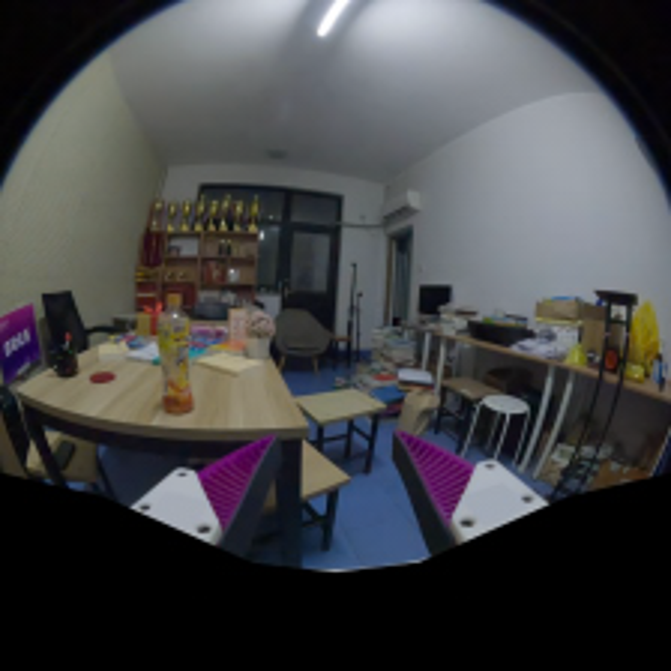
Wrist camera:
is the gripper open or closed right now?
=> it's open
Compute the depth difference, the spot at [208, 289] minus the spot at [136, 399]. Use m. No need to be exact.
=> The spot at [208, 289] is farther from the camera than the spot at [136, 399] by 3.0 meters.
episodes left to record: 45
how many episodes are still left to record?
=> 45 episodes
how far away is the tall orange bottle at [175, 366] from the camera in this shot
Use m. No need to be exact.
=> The image puts the tall orange bottle at [175, 366] at a depth of 0.4 meters.
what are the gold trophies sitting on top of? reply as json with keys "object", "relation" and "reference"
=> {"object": "gold trophies", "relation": "on top of", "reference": "shelf unit"}
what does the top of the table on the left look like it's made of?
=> wood, or a wood-look board
